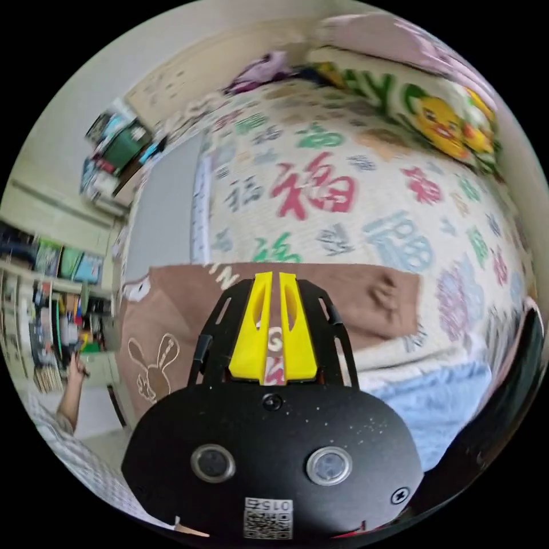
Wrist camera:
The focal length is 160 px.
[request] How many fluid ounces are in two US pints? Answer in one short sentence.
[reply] Two US pints make 32 US fluid ounces.
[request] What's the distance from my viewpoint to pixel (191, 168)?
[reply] 0.532 meters.
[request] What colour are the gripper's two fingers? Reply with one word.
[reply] Yellow
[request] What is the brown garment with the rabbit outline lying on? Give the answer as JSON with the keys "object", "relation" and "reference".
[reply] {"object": "brown garment", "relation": "on", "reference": "bed"}
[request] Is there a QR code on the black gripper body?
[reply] Yes, there is.
